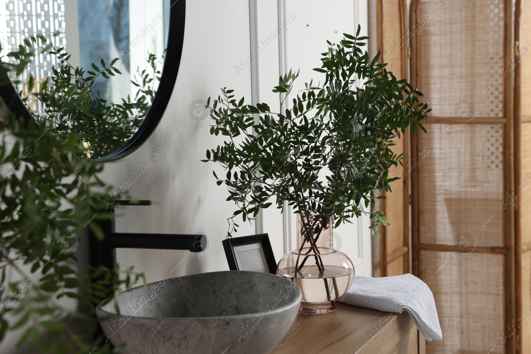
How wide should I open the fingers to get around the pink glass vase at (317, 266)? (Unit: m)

0.16 m.

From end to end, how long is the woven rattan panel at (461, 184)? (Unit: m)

0.43 m.

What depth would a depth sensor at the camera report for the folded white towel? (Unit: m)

1.49 m.

